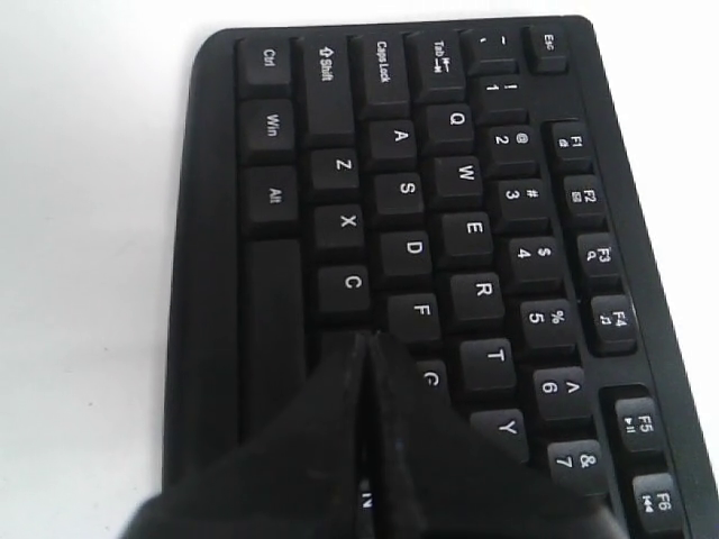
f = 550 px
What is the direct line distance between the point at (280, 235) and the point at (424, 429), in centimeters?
Approximately 9.8 centimeters.
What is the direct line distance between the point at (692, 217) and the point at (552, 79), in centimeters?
Approximately 7.1 centimeters.
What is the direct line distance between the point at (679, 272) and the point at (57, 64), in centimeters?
Approximately 22.7 centimeters.
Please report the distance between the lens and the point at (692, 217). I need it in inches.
7.8 inches or so.
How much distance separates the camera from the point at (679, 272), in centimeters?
19.1 centimeters from the camera.
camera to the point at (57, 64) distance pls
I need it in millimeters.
Somewhere near 196 millimeters.
